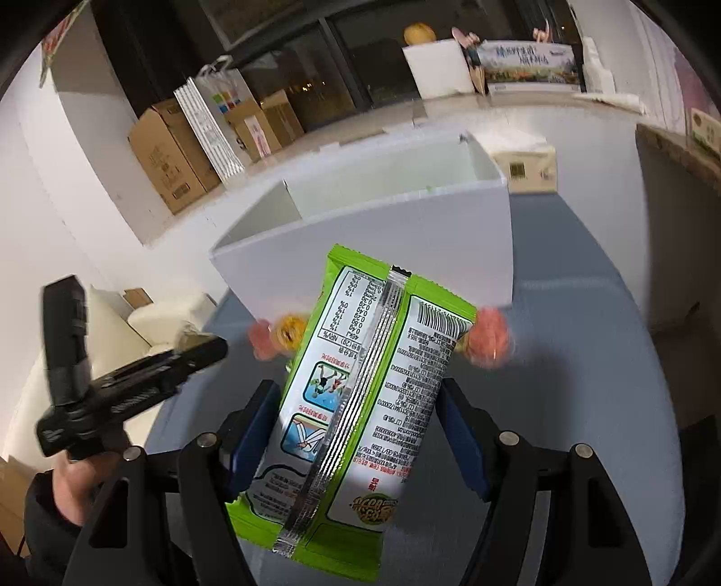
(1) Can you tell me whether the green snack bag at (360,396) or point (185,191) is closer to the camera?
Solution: The green snack bag at (360,396)
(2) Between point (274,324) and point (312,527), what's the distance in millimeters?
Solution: 222 mm
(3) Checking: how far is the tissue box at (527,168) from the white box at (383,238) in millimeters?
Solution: 294 mm
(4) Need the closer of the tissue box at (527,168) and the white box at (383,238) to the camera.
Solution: The white box
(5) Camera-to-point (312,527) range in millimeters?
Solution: 79 mm
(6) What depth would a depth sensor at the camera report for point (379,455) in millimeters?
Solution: 89 mm
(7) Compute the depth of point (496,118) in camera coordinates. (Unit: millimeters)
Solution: 334 mm
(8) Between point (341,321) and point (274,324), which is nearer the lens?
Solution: Point (341,321)
